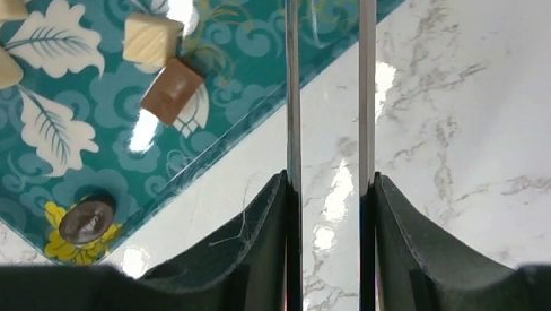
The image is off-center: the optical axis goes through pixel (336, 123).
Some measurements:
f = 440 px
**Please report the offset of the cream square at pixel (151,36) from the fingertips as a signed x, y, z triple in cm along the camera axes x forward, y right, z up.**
(8.9, -9.8, 6.7)

